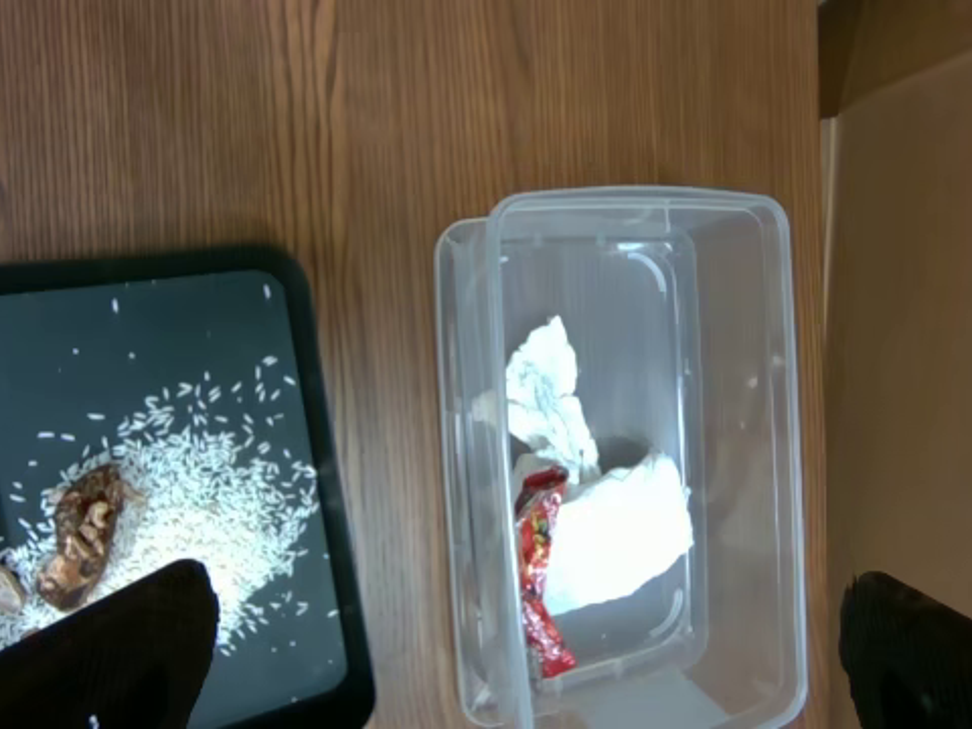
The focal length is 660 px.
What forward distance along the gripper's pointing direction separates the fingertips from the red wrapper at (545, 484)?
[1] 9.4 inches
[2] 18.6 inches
1
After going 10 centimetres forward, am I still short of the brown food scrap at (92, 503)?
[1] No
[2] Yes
2
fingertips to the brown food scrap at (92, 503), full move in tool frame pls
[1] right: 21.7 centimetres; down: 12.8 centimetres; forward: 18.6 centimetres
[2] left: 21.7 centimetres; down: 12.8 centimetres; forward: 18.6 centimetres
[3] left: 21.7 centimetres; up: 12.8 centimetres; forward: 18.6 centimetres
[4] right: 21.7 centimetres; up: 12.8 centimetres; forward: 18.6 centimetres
2
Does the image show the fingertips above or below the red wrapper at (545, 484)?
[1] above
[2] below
2
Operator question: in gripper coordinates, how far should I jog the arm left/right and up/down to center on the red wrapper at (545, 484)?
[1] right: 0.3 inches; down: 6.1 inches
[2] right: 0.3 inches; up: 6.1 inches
1
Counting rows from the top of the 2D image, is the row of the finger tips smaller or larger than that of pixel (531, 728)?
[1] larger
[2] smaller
2
